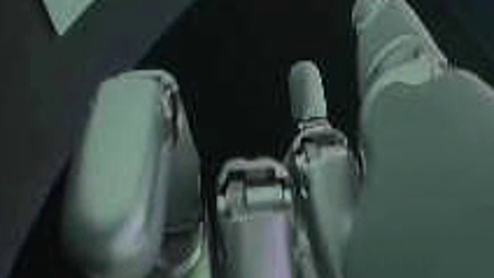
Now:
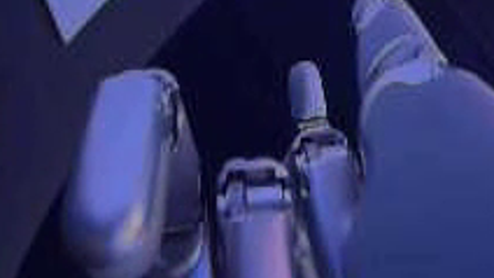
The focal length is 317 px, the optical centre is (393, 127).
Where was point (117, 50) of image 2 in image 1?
[111, 47]
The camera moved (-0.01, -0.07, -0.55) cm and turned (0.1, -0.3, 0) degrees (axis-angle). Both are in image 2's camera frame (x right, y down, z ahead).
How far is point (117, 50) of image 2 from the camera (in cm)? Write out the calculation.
In image 1: (111, 47)
Lens distortion: too large to triangulate
Depth by eye ≈ 20.0 cm
